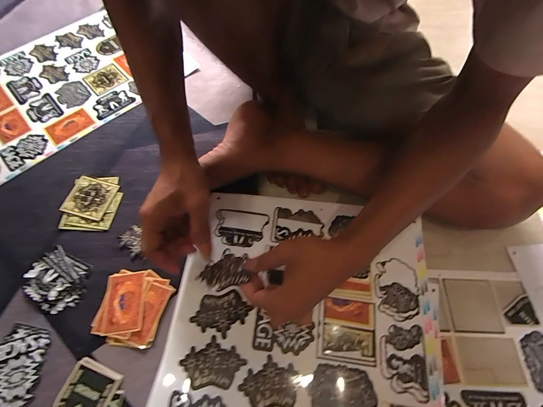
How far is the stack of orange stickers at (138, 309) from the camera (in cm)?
35.6
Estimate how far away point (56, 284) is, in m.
0.365
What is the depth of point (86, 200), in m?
0.415
